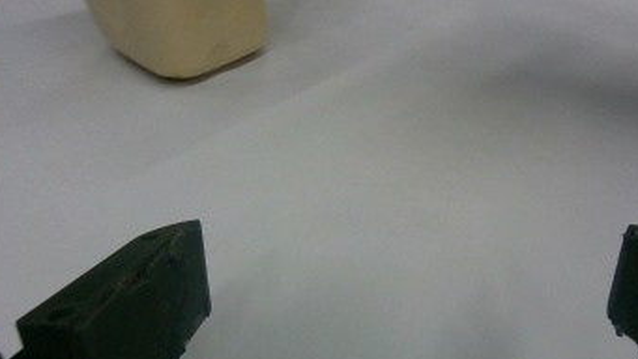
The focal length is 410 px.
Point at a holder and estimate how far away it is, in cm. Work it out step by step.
Position in the image: (184, 30)
Edges: (107, 39), (266, 39)
Size in the image = 266 - 107 = 159 px
Physical size ≈ 9.2 cm
Distance = focal length · physical size / size in the image = 410 · 9.2 / 159 = 23.7 cm
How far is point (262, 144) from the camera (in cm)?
21.5
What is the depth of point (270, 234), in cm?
17.7
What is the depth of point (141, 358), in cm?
6.7
